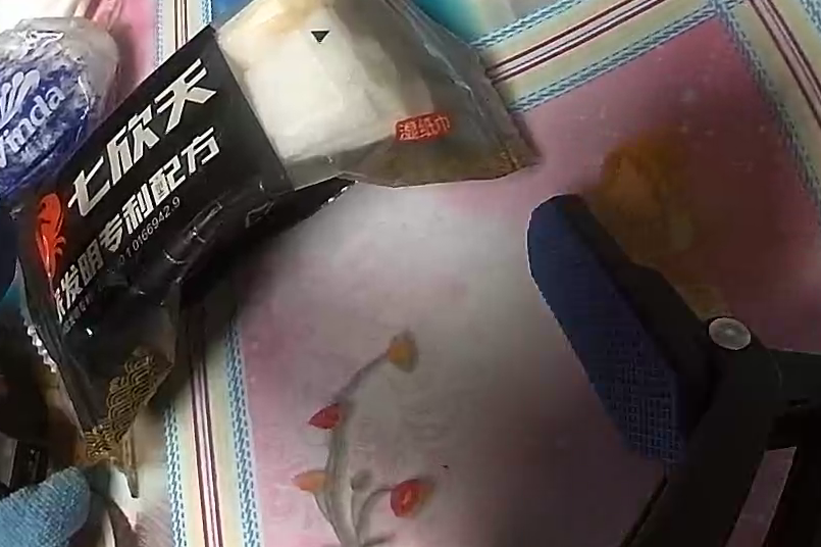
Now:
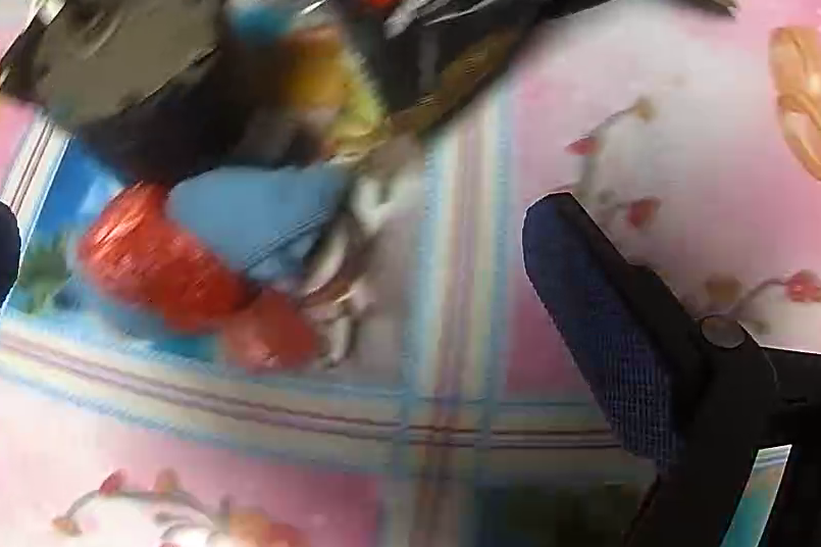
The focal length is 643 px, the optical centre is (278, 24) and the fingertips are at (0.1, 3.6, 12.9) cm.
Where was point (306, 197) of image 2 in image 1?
[36, 523]
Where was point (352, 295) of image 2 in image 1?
out of view
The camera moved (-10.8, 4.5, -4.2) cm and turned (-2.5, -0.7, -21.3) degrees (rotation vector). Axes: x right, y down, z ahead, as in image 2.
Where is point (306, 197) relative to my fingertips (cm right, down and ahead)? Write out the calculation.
Match in image 1: (36, 523)
Lens distortion: too large to triangulate
Estimated depth ≈ 15.9 cm
Right of the camera = (x - centre x) × depth / focal length = (306 - 278) × 15.9 / 643 = 0.7 cm
Down from the camera = (y - centre y) × depth / focal length = (197 - 24) × 15.9 / 643 = 4.3 cm
Offset = (right, down, depth) - fingertips = (0.7, 4.3, 15.9) - (0.1, 3.6, 12.9) = (0.6, 0.7, 3.0) cm
Would the fingertips close on that exact spot? no
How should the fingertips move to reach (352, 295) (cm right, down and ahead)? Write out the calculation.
Match in image 1: out of view, so can't triangulate
Estimated depth ≈ 16.4 cm
Right of the camera ≈ 2.0 cm
Down from the camera ≈ 7.4 cm
Offset = (right, down, depth) - fingertips = (2.0, 7.4, 16.4) - (0.1, 3.6, 12.9) = (1.9, 3.8, 3.5) cm
Would the fingertips close on that exact spot? no
